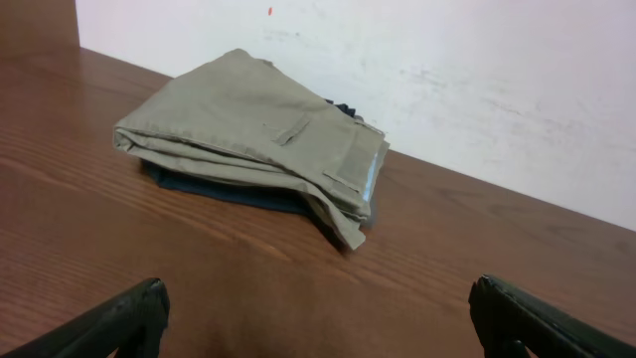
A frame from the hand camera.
You're trying to reach the folded khaki trousers at [257, 139]. Move left or right? left
Along the gripper's axis, how far is the folded khaki trousers at [257, 139] ahead of the jaws? approximately 253 millimetres
